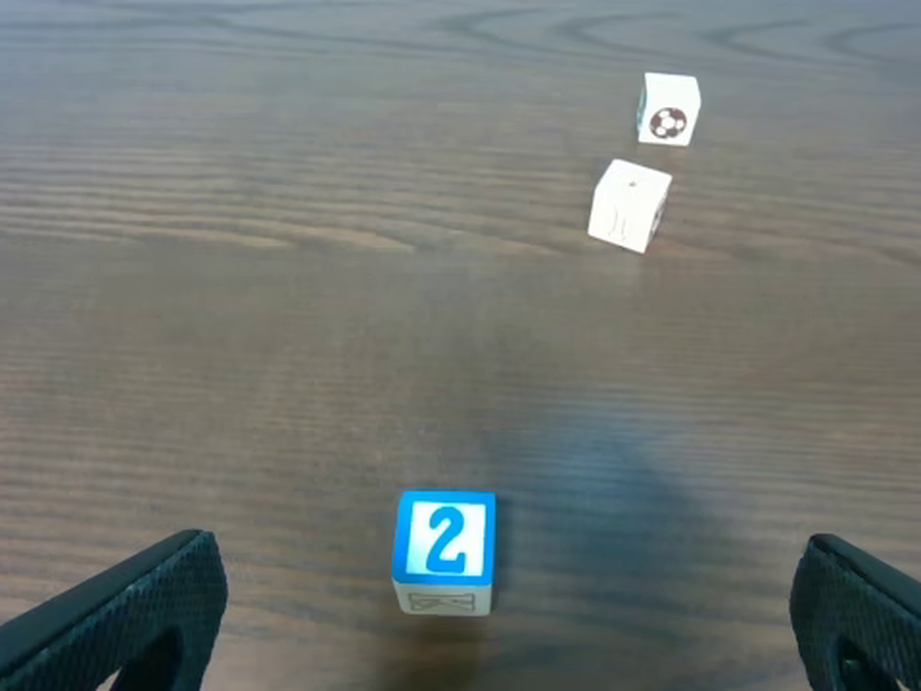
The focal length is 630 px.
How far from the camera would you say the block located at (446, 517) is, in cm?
19.0cm

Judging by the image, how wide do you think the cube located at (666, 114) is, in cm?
3.3cm

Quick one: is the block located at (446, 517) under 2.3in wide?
yes

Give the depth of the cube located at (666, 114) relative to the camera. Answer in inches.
14.1in

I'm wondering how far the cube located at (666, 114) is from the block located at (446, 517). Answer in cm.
27.5cm

